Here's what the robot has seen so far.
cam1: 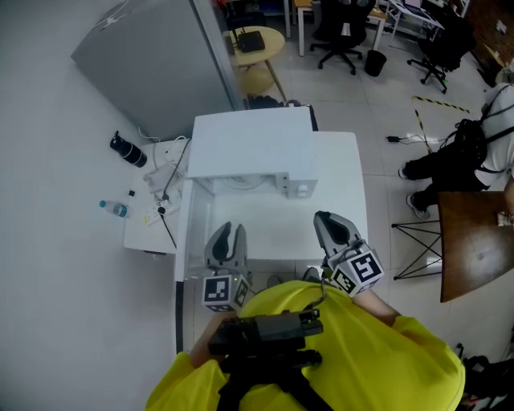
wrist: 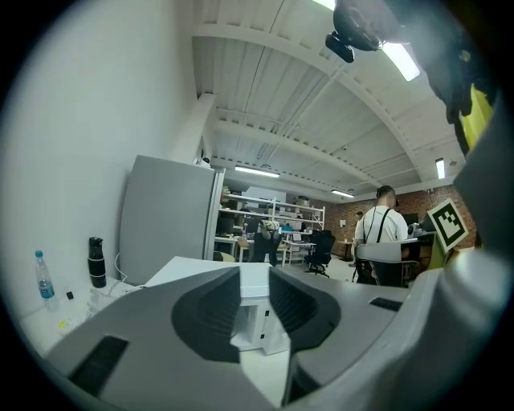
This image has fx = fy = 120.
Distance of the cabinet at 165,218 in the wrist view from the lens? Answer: 0.55 m.
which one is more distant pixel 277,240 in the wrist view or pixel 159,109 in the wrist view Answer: Pixel 277,240 in the wrist view.
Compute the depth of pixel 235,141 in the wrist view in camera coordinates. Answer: 2.61 m.
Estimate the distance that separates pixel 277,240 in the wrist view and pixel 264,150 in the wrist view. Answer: 2.14 m.
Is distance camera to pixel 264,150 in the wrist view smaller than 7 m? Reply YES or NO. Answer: YES.
